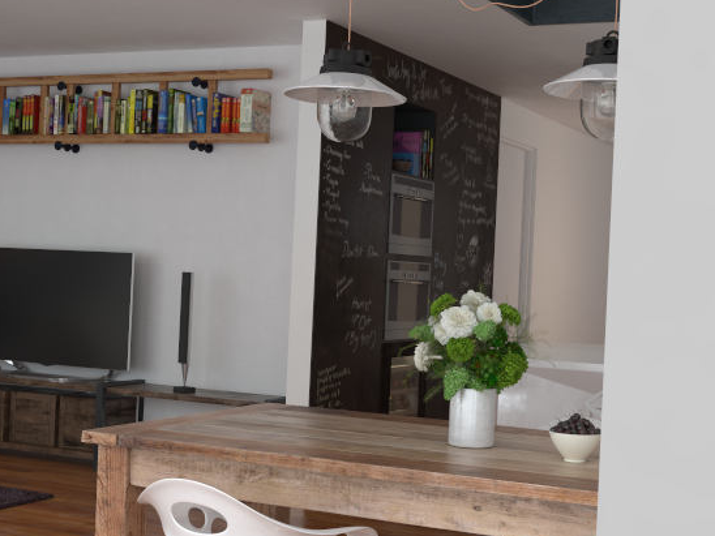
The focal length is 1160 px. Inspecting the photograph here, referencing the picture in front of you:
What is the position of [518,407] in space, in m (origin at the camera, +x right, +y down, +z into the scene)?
(0.71, 0.61, 5.03)

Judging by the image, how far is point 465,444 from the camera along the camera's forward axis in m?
3.23

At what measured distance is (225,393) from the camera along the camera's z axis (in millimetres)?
6760

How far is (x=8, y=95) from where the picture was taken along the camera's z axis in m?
7.74

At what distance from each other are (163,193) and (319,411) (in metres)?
3.45

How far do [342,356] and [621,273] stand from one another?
5565 millimetres

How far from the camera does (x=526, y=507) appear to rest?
2.76 metres

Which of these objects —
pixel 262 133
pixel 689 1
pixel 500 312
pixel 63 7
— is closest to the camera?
pixel 689 1

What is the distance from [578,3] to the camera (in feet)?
18.5

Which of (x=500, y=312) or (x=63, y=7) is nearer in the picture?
(x=500, y=312)

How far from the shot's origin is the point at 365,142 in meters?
6.41

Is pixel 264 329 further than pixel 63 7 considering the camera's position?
Yes

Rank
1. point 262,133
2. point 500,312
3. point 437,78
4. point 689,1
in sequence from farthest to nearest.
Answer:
point 437,78 > point 262,133 > point 500,312 > point 689,1

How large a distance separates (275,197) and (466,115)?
1.59 metres

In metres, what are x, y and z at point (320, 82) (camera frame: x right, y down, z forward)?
(-0.11, -0.54, 3.38)

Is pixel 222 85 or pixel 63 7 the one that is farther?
pixel 222 85

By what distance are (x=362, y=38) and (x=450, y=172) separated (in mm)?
1397

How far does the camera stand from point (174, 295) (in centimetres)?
708

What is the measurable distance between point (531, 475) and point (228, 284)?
4.27 m

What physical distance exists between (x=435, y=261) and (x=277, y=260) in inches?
42.7

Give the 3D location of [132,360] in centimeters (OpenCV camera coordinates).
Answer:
(-136, 57, 722)

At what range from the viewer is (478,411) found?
127 inches

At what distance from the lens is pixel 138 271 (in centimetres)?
721
